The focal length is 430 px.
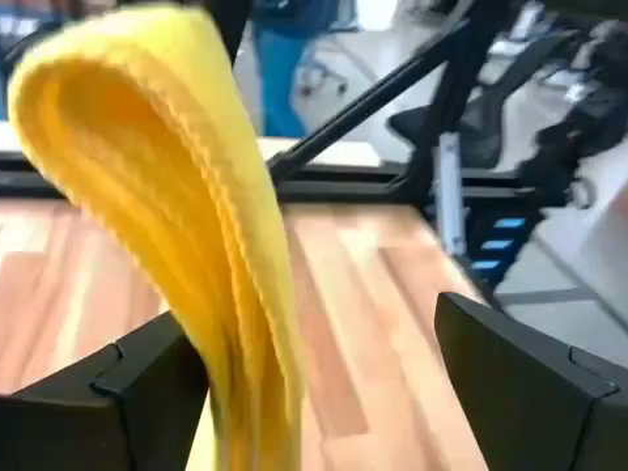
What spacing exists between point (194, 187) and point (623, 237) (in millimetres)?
2949

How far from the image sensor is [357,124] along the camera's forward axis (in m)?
0.514

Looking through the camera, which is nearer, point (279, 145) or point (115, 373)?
point (115, 373)

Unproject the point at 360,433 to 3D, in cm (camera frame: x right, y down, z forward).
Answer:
(3.4, 14.8, 31.6)

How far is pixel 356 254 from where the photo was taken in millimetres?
487

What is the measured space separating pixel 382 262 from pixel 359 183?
0.150m

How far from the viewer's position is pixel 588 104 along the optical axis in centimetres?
60.2

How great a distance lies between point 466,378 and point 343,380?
273mm

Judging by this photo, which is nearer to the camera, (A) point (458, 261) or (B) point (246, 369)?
(B) point (246, 369)

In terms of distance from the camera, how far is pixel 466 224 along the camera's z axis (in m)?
0.637

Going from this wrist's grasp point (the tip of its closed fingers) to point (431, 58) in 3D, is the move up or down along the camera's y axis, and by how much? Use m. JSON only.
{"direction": "up", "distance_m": 0.218}

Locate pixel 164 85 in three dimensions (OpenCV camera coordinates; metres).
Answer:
(-0.022, -0.022, 0.062)

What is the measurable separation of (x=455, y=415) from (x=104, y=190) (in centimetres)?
34.9

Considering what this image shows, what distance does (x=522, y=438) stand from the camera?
7.5 centimetres

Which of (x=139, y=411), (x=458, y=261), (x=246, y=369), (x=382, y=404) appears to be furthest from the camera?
(x=458, y=261)

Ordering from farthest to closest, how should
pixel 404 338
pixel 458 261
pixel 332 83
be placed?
pixel 332 83 > pixel 458 261 > pixel 404 338

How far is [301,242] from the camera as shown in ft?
1.590

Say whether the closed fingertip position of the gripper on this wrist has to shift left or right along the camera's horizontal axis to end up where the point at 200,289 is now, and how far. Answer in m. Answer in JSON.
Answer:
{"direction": "left", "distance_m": 0.027}

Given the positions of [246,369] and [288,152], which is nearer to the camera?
[246,369]

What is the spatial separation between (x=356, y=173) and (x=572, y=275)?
72.92 inches

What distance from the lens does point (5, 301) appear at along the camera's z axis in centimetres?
34.3

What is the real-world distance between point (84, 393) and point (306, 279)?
384 millimetres

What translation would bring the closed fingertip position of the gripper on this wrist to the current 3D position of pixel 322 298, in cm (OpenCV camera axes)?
(0.2, 4.3, 31.0)

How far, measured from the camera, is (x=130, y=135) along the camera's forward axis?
2.77 inches

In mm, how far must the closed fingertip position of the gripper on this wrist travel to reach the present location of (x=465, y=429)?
286

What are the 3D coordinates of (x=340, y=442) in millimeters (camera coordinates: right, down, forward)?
(19, 151, 307)

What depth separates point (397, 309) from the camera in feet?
1.407
